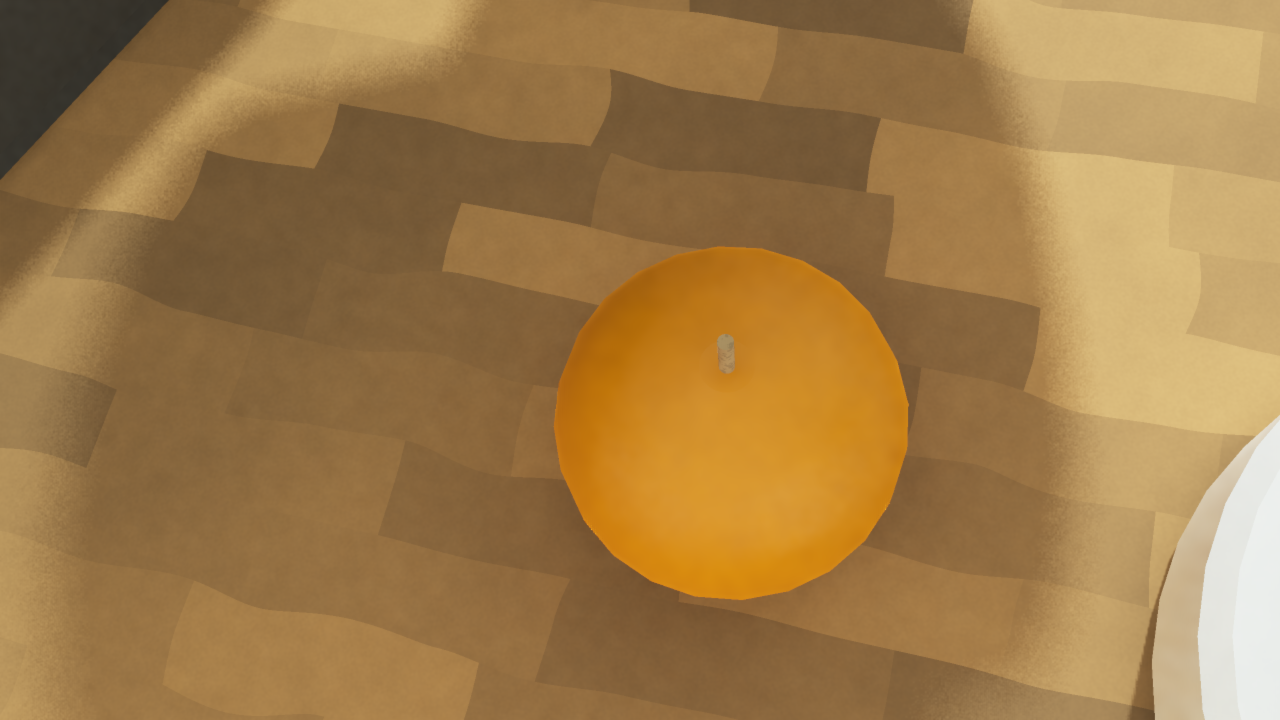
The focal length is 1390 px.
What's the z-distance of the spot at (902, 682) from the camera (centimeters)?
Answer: 25 cm.
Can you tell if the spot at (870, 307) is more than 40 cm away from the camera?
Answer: No.
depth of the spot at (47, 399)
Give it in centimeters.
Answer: 28 cm.
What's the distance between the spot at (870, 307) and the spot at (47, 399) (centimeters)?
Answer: 17 cm.
